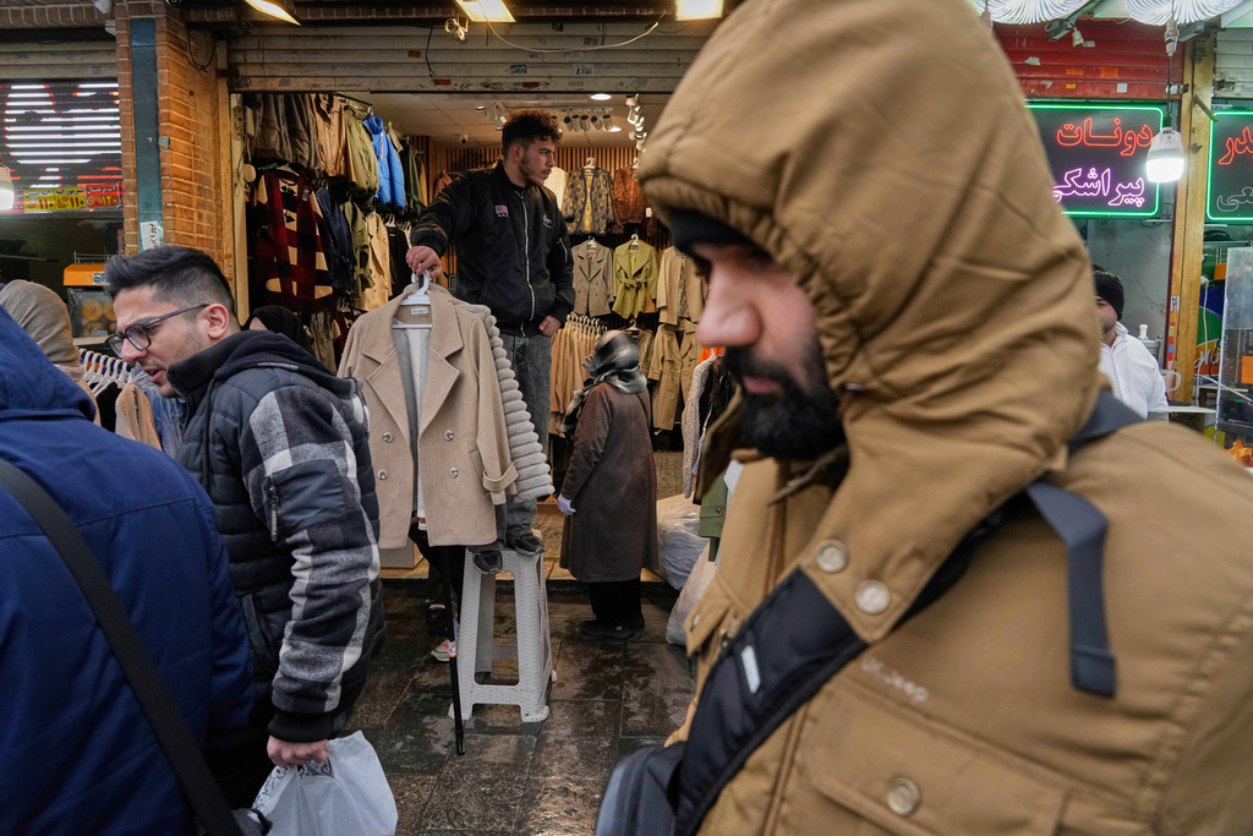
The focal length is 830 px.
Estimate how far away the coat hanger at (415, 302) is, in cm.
300.0
